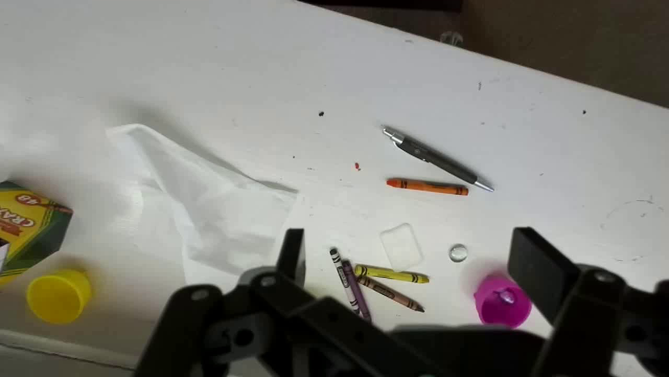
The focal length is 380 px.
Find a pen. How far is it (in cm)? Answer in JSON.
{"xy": [439, 159], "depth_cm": 42.7}
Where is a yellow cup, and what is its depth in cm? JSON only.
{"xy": [57, 297], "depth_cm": 46.5}
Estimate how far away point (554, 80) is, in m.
0.41
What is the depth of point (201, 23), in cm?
38.6
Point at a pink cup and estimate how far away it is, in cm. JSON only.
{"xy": [501, 303], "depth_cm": 47.2}
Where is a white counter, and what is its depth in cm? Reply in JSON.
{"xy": [523, 131], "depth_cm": 42.4}
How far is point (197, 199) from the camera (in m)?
0.44
